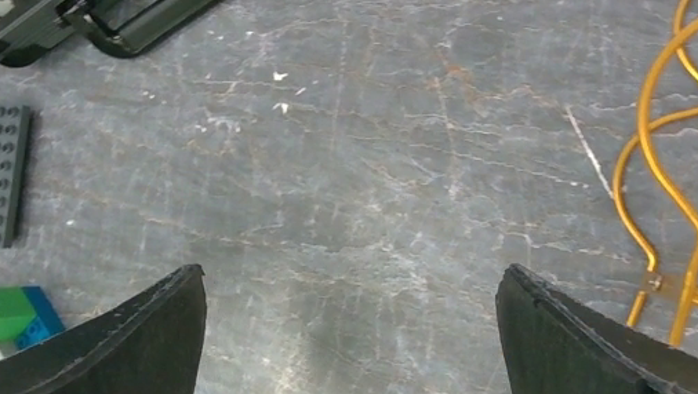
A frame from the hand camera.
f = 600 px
Which is nearer in depth, the spot at (192, 374) or the spot at (315, 291)? Answer: Of the two, the spot at (192, 374) and the spot at (315, 291), the one nearest the camera is the spot at (192, 374).
Which is nearer in depth, the spot at (122, 385) or the spot at (551, 201)? Answer: Of the two, the spot at (122, 385) and the spot at (551, 201), the one nearest the camera is the spot at (122, 385).
Which is nearer in depth, the spot at (340, 193) or the spot at (665, 357)? Answer: Of the two, the spot at (340, 193) and the spot at (665, 357), the one nearest the camera is the spot at (665, 357).
